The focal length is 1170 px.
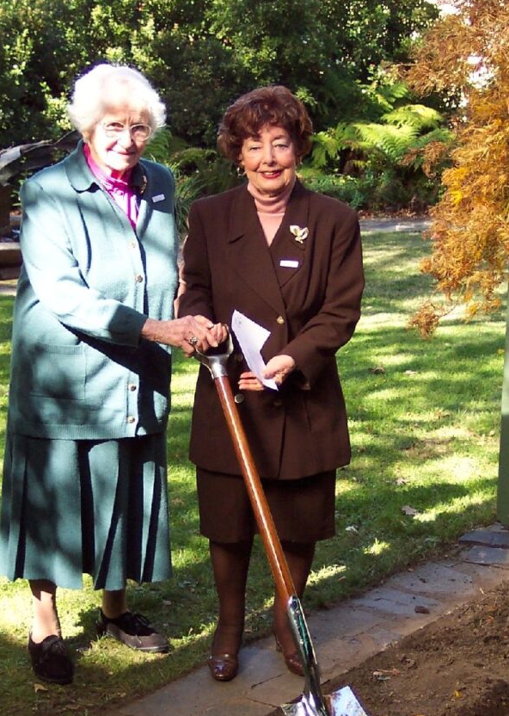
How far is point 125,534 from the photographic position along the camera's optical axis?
13.2ft

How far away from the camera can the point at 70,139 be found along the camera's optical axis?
15444mm

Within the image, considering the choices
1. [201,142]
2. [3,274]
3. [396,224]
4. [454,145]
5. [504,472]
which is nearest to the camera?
[454,145]

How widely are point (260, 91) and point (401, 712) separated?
1.99m

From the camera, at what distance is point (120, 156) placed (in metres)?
3.74

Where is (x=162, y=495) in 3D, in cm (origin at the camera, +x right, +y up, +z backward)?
(-32, -48, -410)

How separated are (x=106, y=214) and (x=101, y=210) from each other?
20mm

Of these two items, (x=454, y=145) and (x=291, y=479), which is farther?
(x=291, y=479)

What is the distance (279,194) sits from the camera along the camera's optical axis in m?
3.82

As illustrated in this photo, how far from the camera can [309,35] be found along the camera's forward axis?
2169 cm

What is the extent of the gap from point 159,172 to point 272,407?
0.91 m

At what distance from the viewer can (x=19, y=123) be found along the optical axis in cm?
2083

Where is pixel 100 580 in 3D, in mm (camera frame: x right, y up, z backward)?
(-526, -758, -4016)

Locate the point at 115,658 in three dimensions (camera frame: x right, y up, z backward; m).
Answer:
(-0.48, -1.05, -4.11)

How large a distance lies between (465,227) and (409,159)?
1.22 ft

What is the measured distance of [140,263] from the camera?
386 cm

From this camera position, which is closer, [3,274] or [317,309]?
[317,309]

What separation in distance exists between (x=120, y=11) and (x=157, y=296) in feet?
63.8

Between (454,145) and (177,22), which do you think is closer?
(454,145)

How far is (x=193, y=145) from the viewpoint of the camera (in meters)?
21.3

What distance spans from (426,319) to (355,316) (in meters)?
0.50

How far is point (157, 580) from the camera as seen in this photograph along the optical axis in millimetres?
4152

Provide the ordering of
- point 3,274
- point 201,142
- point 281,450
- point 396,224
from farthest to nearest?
1. point 201,142
2. point 396,224
3. point 3,274
4. point 281,450
